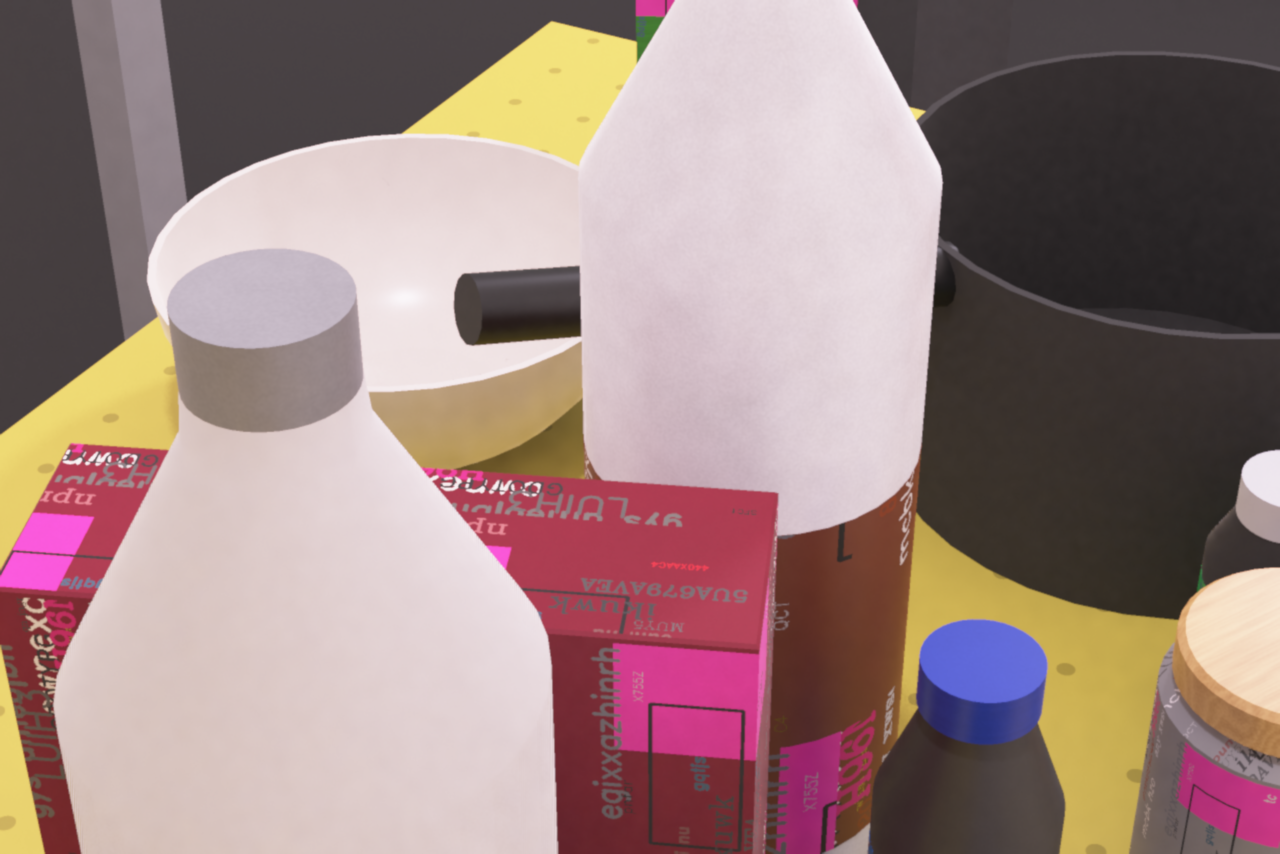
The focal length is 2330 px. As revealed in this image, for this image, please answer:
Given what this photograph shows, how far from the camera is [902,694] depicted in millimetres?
757

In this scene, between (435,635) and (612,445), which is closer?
(435,635)

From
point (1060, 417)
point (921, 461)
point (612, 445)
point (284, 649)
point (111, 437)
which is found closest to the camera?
point (284, 649)

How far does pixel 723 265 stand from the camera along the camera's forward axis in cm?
53.0

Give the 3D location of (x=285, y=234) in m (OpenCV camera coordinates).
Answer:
(-0.139, -0.076, 0.916)

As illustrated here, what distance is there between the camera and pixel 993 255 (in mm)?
910

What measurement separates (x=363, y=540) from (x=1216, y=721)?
0.315 meters

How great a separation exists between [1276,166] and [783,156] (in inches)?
16.50

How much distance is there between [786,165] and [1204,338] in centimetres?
24.1

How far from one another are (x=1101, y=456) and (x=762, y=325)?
25.1 cm

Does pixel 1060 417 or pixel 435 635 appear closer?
pixel 435 635

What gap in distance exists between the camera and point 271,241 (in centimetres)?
91.2

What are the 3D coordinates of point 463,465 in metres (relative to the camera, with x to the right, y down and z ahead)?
(-0.063, 0.014, 0.831)

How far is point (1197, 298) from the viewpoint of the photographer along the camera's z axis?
3.051 feet

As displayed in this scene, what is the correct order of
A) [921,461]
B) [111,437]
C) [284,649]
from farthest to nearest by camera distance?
[111,437]
[921,461]
[284,649]

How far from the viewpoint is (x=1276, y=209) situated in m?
0.895

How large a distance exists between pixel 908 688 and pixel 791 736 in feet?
0.504

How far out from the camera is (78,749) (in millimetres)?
395

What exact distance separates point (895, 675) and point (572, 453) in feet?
0.848

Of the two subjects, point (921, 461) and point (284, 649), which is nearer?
point (284, 649)

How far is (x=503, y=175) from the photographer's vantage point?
0.921 metres

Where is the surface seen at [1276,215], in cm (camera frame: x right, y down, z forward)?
(24.5, -8.1, 89.6)

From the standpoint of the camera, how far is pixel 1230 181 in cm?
89.9
